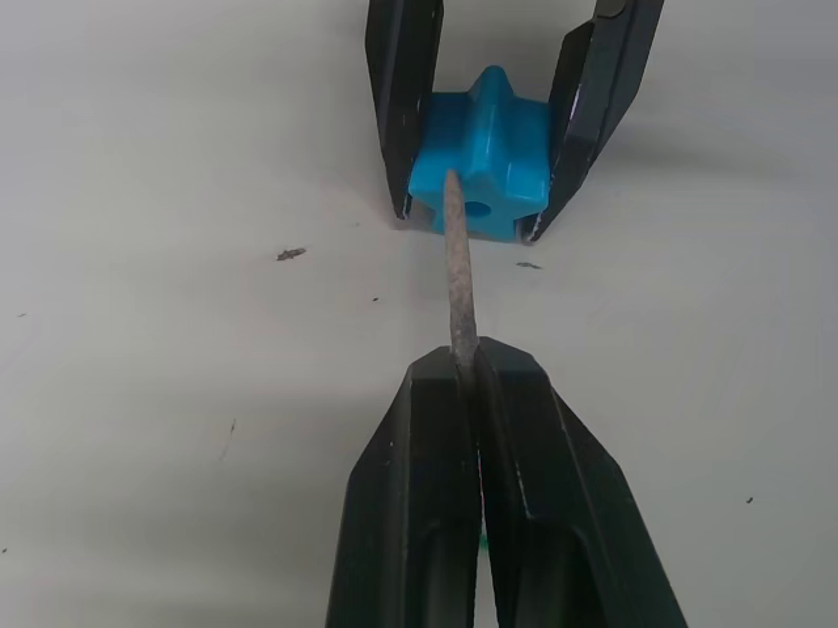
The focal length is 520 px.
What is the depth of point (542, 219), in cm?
12.7
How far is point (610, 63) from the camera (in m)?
0.109
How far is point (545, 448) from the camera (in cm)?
6.4
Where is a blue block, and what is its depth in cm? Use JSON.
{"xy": [487, 134], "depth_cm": 11.5}
